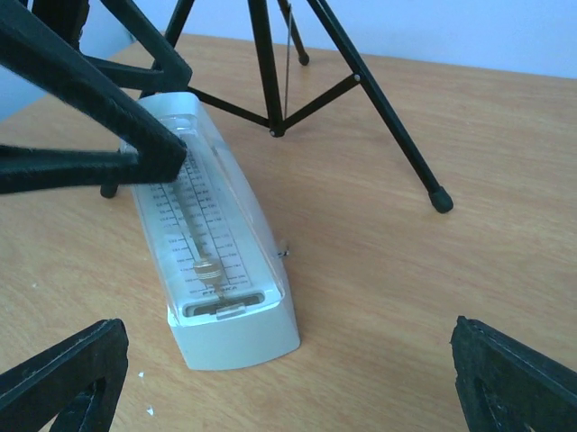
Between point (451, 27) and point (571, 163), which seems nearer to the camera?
point (571, 163)

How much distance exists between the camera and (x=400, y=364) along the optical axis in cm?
26.8

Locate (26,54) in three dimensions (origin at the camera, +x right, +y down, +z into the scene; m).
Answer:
(-0.064, -0.039, 0.086)

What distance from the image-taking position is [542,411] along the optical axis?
0.203 ft

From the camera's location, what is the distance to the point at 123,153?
0.120 metres

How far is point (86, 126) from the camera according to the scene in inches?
21.87

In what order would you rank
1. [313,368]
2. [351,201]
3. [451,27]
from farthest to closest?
[451,27]
[351,201]
[313,368]

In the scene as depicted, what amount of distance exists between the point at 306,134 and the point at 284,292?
282mm

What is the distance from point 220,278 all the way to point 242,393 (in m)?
0.106

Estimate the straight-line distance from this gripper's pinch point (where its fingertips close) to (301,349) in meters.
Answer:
0.204

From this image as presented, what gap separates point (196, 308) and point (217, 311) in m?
0.015

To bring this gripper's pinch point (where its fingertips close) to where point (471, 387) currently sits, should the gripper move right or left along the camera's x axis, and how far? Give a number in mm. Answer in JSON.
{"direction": "right", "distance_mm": 44}

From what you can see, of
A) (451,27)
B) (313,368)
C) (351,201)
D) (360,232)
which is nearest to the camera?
(313,368)

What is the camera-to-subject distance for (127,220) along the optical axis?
40.5 centimetres

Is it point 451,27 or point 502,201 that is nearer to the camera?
point 502,201

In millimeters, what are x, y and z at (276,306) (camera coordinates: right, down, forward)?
(-7, 63, 242)

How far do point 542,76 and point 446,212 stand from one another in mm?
322

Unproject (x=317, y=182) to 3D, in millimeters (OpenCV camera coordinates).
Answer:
(37, -36, 412)

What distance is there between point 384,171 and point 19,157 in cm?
36.3

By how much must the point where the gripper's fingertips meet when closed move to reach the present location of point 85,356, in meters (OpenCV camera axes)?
(-0.044, -0.003, -0.019)

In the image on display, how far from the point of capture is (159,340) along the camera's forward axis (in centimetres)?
30.2

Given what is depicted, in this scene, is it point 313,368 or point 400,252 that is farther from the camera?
point 400,252

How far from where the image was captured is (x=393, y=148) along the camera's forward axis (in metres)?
0.436

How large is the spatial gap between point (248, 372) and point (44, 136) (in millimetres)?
508

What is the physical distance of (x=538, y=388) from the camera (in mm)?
62

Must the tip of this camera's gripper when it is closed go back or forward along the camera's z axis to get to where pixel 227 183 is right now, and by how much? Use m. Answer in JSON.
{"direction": "forward", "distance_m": 0.092}

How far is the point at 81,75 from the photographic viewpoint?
96 millimetres
